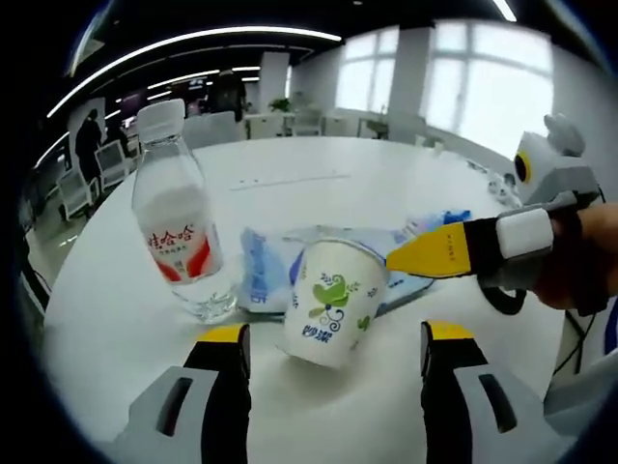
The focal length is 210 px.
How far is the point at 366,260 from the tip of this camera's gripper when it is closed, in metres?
0.05

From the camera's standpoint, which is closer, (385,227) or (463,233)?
(463,233)

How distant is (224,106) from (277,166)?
82.59 inches

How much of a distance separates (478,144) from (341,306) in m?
2.49

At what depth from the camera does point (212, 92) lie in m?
1.66

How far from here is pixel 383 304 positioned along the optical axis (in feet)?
0.61

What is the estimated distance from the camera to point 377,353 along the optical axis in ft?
0.50

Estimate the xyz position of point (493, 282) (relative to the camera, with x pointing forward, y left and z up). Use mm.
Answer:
(93, -99, -27)

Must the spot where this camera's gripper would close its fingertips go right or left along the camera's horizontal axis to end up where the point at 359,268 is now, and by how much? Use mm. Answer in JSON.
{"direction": "right", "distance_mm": 22}

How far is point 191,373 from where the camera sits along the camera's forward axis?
5.3 cm

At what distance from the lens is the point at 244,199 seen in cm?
34.9

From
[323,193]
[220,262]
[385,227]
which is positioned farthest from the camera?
[323,193]

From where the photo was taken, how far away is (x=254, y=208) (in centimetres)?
32.5

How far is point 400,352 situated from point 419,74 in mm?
3173

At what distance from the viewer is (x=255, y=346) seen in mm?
147

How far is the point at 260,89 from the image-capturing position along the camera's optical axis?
402.1 cm

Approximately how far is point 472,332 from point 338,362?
0.16 meters

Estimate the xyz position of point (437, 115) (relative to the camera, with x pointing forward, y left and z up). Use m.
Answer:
(1.989, -1.357, 1.552)

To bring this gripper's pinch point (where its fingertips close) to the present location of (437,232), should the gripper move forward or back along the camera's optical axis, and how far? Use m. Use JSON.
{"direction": "back", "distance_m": 0.027}

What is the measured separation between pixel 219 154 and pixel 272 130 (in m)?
2.48

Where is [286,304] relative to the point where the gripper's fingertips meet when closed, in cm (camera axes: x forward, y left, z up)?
(5.0, 3.7, -0.9)

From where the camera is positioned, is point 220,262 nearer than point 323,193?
Yes

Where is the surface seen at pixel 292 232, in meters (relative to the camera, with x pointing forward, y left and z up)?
(0.255, 0.048, 0.008)

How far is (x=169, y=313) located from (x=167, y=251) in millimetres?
106

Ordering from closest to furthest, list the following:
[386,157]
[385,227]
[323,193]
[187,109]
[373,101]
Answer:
[385,227] < [323,193] < [386,157] < [187,109] < [373,101]

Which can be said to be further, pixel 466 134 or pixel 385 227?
pixel 466 134

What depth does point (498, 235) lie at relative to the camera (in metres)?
0.08
